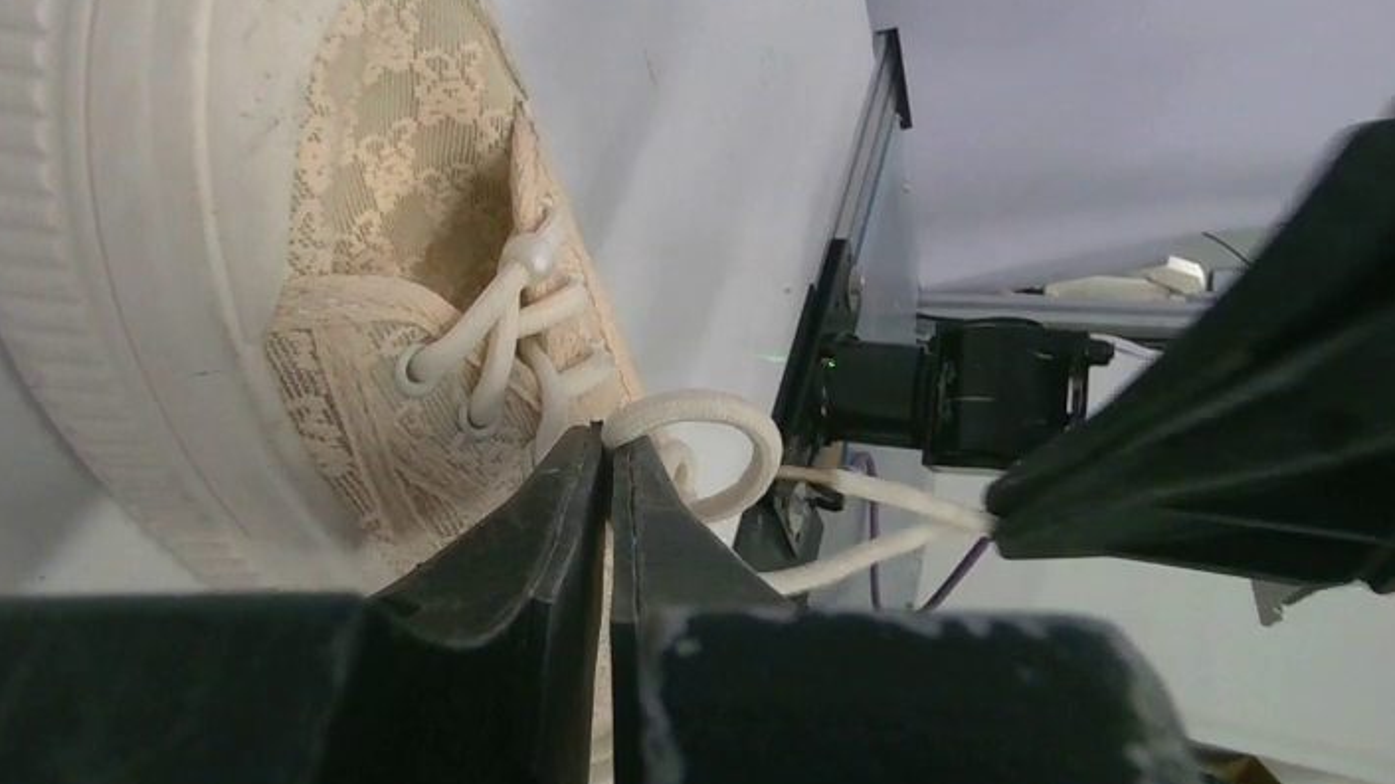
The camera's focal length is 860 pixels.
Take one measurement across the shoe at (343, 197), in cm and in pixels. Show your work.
Actual span: about 9.5 cm
Edge pixels: (33, 391), (520, 87)
Apparent span = sqrt((520 - 33)^2 + (391 - 87)^2) = 574 px
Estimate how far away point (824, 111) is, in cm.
51.8
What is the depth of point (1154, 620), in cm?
208.5
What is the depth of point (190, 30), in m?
0.106
